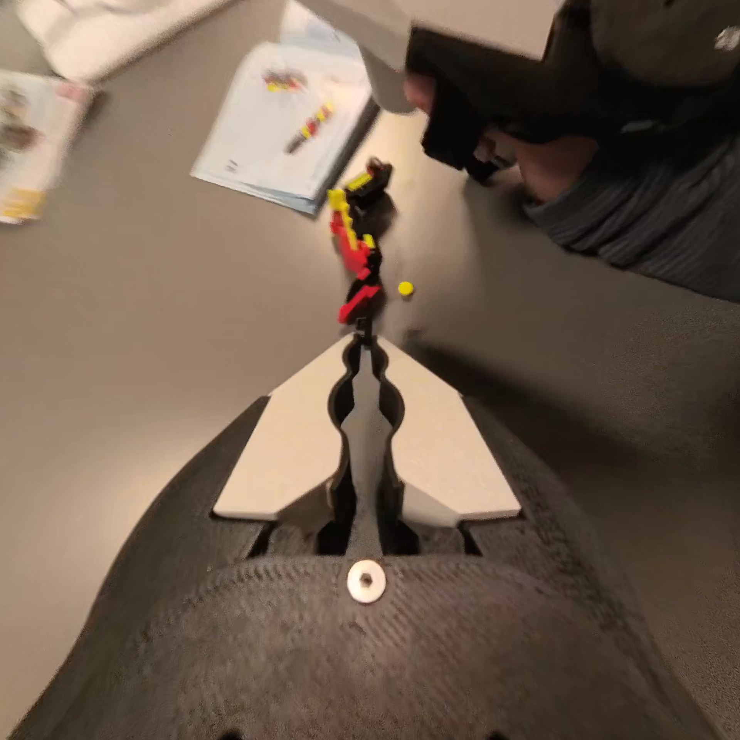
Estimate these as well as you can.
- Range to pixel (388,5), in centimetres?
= 9.1
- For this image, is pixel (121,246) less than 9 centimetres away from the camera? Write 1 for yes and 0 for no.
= 0
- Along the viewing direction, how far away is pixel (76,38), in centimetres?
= 28.6
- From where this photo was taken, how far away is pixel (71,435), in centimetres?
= 18.4
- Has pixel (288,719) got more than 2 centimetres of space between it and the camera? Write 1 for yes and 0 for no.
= 1
